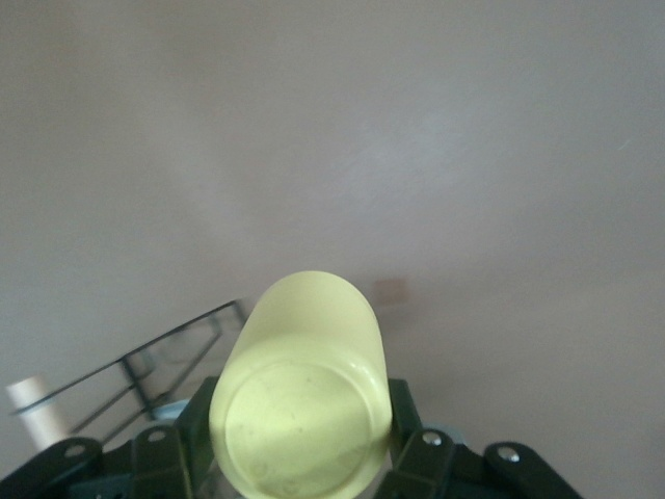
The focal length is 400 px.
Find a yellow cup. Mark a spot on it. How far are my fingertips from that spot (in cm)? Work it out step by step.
Where the fingertips would meet: pixel (308, 397), depth ≈ 16.4 cm
Yellow cup: pixel (301, 416), depth ≈ 12.1 cm
Forward = object depth − fingertip depth = 12.1 − 16.4 = -4.3 cm
Right of the fingertips ≈ 0.1 cm
Down from the fingertips ≈ -1.0 cm
Straight-line distance = √(forward² + right² + down²) = √((-4.3)² + 0.1² + (-1.0)²) = 4.4 cm
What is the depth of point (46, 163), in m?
0.394
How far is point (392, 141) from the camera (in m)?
0.359
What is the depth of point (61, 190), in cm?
39.4
